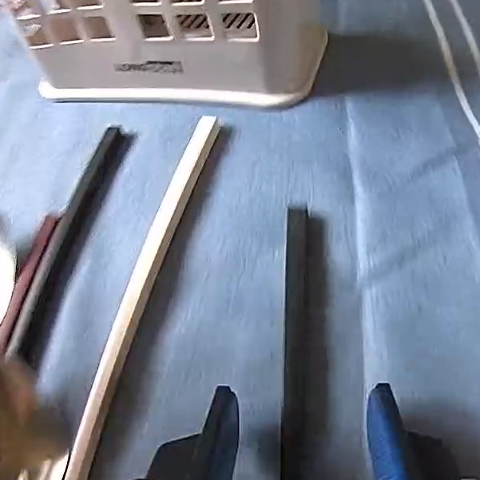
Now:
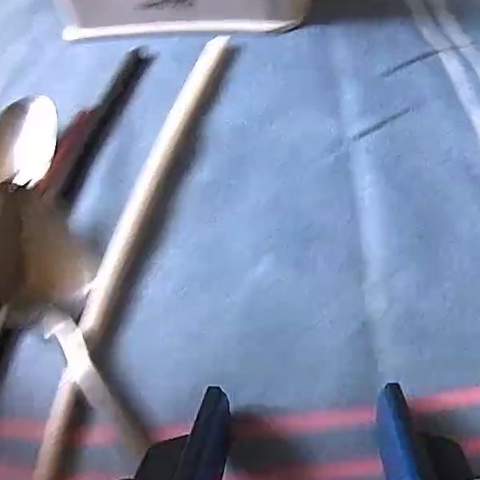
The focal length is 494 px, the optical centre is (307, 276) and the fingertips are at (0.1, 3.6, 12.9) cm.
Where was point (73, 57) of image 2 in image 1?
[50, 123]
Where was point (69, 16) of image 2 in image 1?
[42, 72]
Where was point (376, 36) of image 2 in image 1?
[401, 114]
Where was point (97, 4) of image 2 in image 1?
[69, 63]
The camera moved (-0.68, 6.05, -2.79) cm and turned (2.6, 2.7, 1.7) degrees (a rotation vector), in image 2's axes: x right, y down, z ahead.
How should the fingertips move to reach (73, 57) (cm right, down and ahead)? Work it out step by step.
In image 1: (50, 123)
Lens distortion: too large to triangulate
Depth by eye ≈ 22.5 cm
Right of the camera ≈ -12.6 cm
Down from the camera ≈ -11.8 cm
Offset = (right, down, depth) − fingertips = (-12.6, -11.8, 22.5) − (0.1, 3.6, 12.9) = (-12.7, -15.4, 9.6) cm
If I closed now, would that point be between the fingertips? no
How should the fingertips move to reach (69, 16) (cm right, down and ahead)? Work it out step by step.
In image 1: (42, 72)
Lens distortion: too large to triangulate
Depth by eye ≈ 22.4 cm
Right of the camera ≈ -13.3 cm
Down from the camera ≈ -14.5 cm
Offset = (right, down, depth) − fingertips = (-13.3, -14.5, 22.4) − (0.1, 3.6, 12.9) = (-13.4, -18.1, 9.5) cm
If I closed now, would that point be between the fingertips? no
